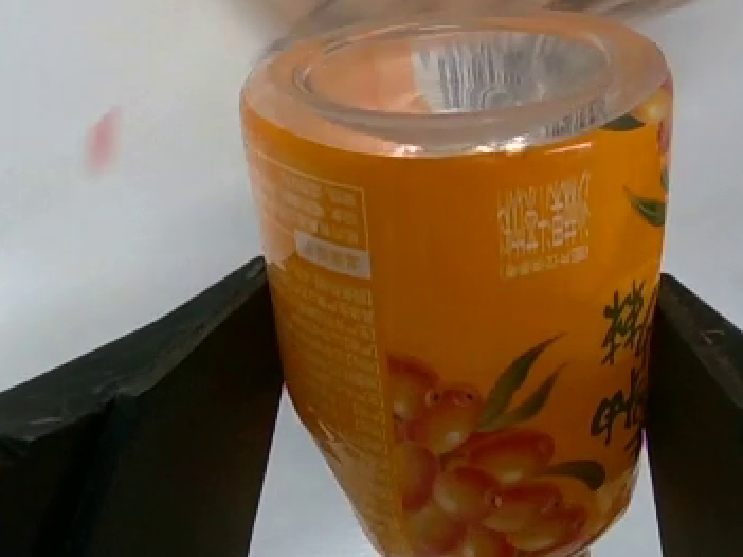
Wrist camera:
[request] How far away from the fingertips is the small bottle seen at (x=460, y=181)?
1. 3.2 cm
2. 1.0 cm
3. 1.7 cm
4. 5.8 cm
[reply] 4
